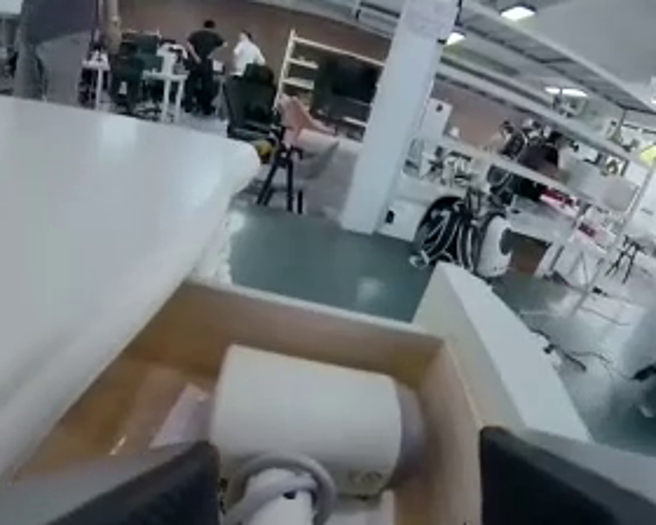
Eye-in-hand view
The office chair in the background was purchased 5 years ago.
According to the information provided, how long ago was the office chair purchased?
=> 5 years ago
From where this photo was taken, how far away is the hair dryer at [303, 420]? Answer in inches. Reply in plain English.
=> The scene depth at the hair dryer at [303, 420] is 6.5 inches.
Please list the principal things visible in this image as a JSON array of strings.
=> ["open drawer", "white cylindrical appliance with a cord", "white tabletop", "gripper fingers", "office chair", "white pillar", "shelving unit", "people", "ceiling lights", "workbench"]
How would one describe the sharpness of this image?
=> Soft and somewhat blurry
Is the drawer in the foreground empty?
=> No, the drawer is not empty.
